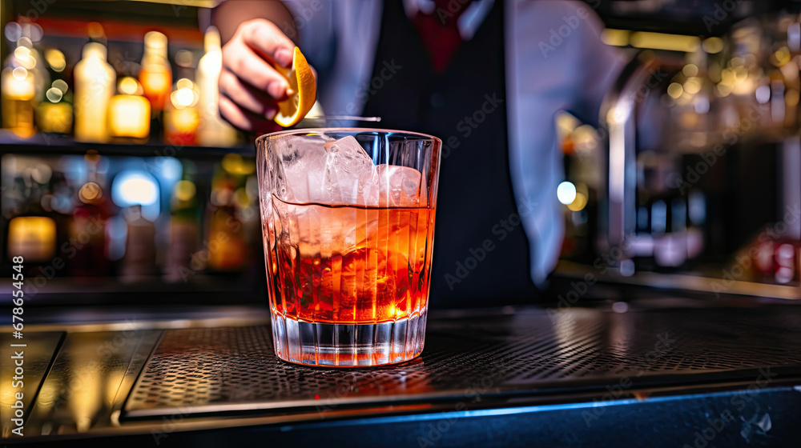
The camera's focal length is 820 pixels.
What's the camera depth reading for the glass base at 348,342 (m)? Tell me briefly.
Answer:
Depth: 0.401 m.
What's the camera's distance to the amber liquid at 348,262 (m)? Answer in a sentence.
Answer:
The camera is 0.412 m from the amber liquid at 348,262.
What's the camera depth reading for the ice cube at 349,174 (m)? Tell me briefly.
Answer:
Estimated at 0.406 m.
